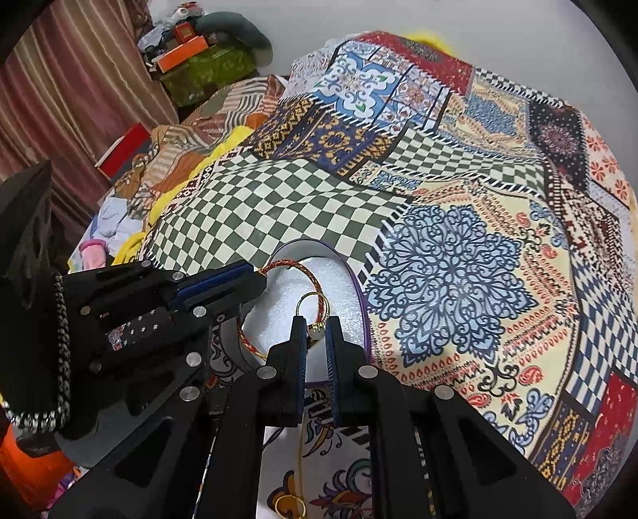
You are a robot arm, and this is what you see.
<question>Tell me how far into the scene the spot at 223,84 sits, measured from the camera. (in mm)</question>
<answer>1061 mm</answer>
<question>Which has the larger distance to the camera, the spot at 461,87 or the spot at 363,221?</question>
<answer>the spot at 461,87</answer>
<question>How far off is the spot at 148,251 from whoever took this picture? (in mm)</question>
<answer>277 mm</answer>
<question>Taking depth into account, what's the distance between the spot at 363,221 and the spot at 148,251? (in mm)</question>
<answer>273 mm</answer>
<question>Depth order question: does the spot at 186,153 come after the spot at 483,109 going away from the camera? Yes or no?</question>
<answer>yes</answer>
<question>Could you estimate how far the spot at 114,222 is from the camera? (in mm)</question>
<answer>529 mm</answer>
<question>How far apart are the spot at 461,87 and the spot at 186,153 in real space, point to point? (in mm)</question>
<answer>718 mm</answer>
<question>In the actual world, the spot at 223,84 is how far from the spot at 483,109? (in mm)</question>
<answer>1341 mm</answer>
